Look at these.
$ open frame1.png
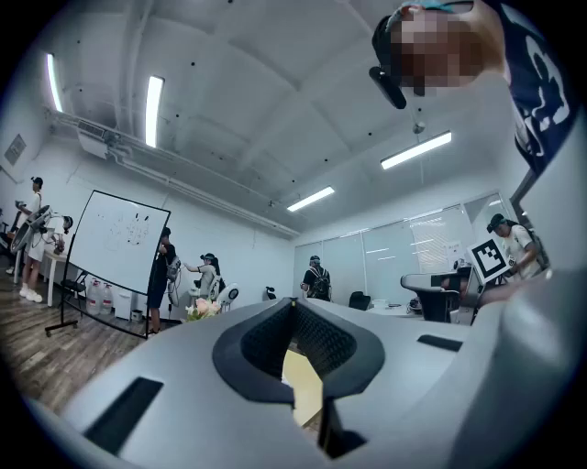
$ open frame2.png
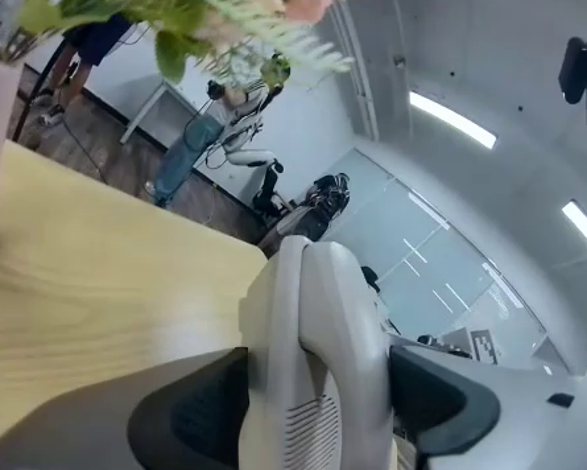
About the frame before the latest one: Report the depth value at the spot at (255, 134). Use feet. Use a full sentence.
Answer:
The picture puts the spot at (255, 134) at a depth of 8.1 feet.
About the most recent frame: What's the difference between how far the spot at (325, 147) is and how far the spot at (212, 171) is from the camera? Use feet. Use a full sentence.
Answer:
Subtracting the depth of the spot at (212, 171) from that of the spot at (325, 147) gives 2.0 feet.
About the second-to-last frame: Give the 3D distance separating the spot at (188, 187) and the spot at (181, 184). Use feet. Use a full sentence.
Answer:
Measured in 3D, the distance from the spot at (188, 187) to the spot at (181, 184) is 0.5 feet.
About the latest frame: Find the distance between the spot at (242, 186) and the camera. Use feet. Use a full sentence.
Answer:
The picture puts the spot at (242, 186) at a depth of 11.5 feet.
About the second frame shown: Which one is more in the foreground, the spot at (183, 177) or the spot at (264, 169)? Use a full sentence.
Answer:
Comparing the spot at (183, 177) with the spot at (264, 169), the nearer to the camera is the spot at (183, 177).
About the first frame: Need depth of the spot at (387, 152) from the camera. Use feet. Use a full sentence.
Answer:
The range from the camera to the spot at (387, 152) is 8.2 feet.
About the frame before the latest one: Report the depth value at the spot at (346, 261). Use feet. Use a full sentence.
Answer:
The spot at (346, 261) appears at a camera distance of 10.5 feet.
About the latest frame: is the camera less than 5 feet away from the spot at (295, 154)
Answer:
No.
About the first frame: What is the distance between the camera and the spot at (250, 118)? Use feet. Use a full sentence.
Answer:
The camera sees the spot at (250, 118) at a depth of 7.0 feet.
